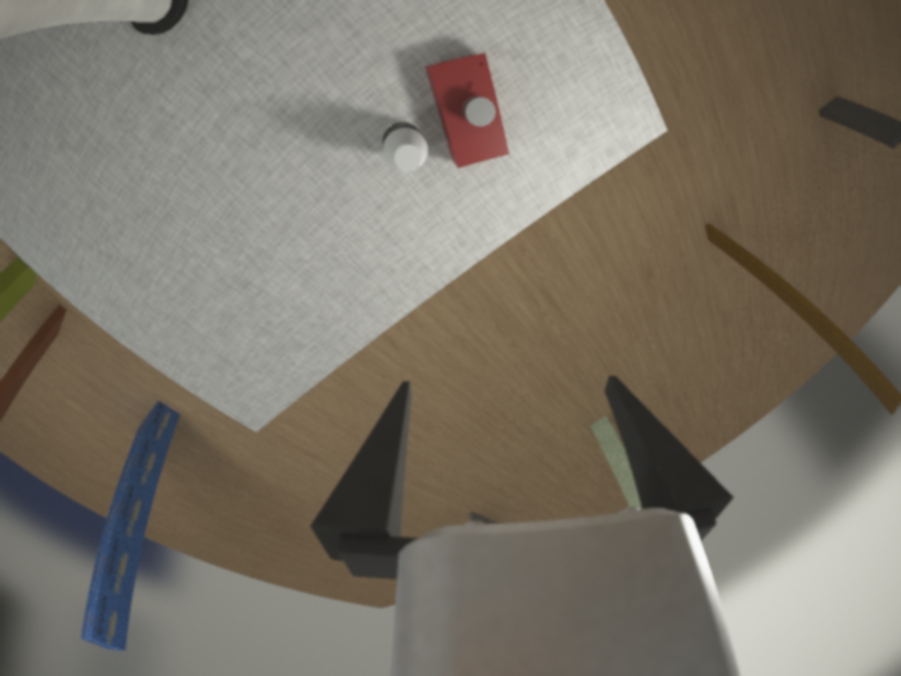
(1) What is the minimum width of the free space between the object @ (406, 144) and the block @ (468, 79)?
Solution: ~34 mm
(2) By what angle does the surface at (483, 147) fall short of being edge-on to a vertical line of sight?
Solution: ~90°
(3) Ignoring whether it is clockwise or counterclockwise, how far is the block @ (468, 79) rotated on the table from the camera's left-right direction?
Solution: ~75°
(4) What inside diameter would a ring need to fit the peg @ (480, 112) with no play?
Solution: ~38 mm
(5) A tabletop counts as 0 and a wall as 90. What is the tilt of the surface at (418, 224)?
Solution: ~0°
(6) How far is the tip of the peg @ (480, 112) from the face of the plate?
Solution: ~27 mm
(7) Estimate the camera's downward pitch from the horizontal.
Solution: ~50°
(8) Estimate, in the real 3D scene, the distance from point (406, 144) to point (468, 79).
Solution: ~139 mm
